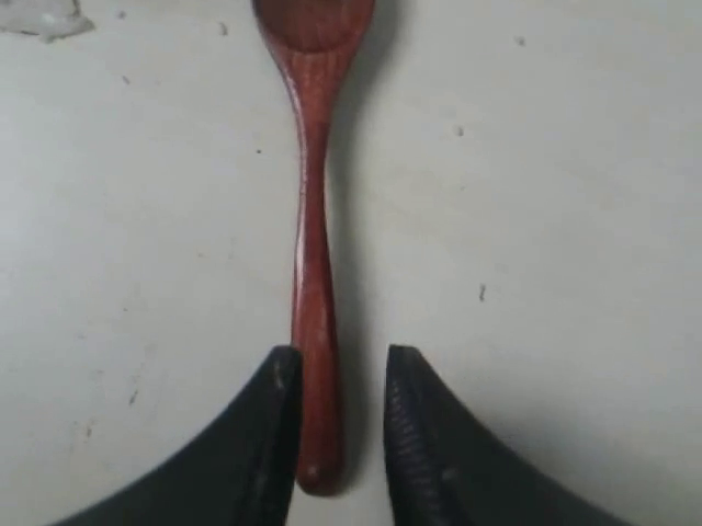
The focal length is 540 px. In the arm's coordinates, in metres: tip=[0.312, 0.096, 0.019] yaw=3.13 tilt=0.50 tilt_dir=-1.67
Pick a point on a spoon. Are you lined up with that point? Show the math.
Spoon: at (313, 37)
Going straight down, the gripper lands at: (339, 369)
Offset right in the picture: about -0.010 m
Offset up in the picture: about 0.099 m
Picture right, in the arm's axes = (cos(yaw), sin(yaw)) = (cos(3.13), sin(3.13)) = (-1.000, 0.012)
Picture up, in the arm's axes = (-sin(yaw), cos(yaw)) = (-0.012, -1.000)
Move = offset right * picture right + offset up * picture up = -0.010 * (-1.000, 0.012) + 0.099 * (-0.012, -1.000) = (0.009, -0.099) m
Goal = tip + move = (0.312, 0.096) + (0.009, -0.099) = (0.321, -0.003) m
Length of the move = sqrt(0.009^2 + (-0.099)^2) = 0.099 m
Lined up (within 0.02 m)? 0.099 >= 0.02, so no
